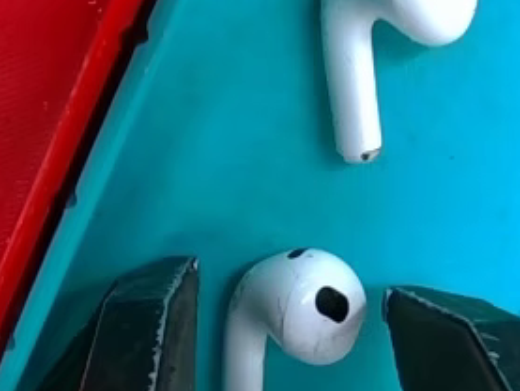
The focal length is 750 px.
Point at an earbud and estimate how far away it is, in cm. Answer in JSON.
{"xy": [301, 297], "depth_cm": 9.4}
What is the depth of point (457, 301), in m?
0.100
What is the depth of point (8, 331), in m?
0.073
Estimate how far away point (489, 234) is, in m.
0.106
